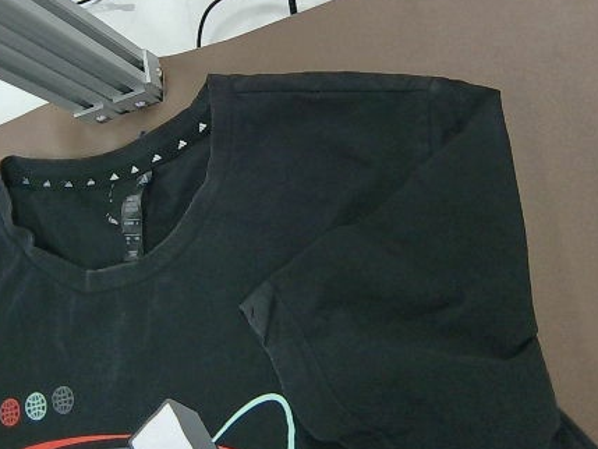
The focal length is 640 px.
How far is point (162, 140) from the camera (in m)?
0.440
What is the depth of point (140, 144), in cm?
44.5
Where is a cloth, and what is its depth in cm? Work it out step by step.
Location: (308, 240)
Opposite edges: (218, 77), (218, 427)
Span in the image = 427 - 77 = 350 px
Actual span ~ 21.8 cm
Distance = focal length * actual span / span in the image = 640 * 21.8 / 350 = 39.9 cm
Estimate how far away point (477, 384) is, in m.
0.310
